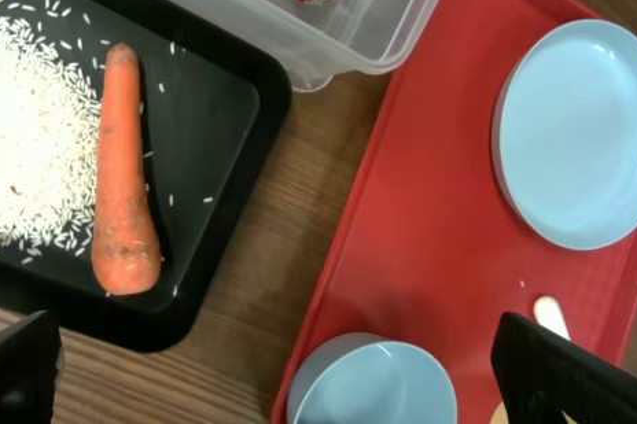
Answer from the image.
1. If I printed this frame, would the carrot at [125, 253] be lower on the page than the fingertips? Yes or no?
no
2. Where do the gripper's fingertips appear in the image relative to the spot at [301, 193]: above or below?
below
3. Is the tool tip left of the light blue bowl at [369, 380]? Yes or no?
yes
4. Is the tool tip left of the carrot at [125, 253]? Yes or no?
no
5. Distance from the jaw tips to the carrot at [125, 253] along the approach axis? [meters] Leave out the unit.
0.131
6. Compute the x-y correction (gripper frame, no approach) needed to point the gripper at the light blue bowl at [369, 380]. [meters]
right: 0.066, then down: 0.208
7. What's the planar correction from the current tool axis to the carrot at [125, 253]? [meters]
left: 0.085, then down: 0.073
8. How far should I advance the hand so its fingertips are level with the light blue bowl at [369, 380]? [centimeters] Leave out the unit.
15.9
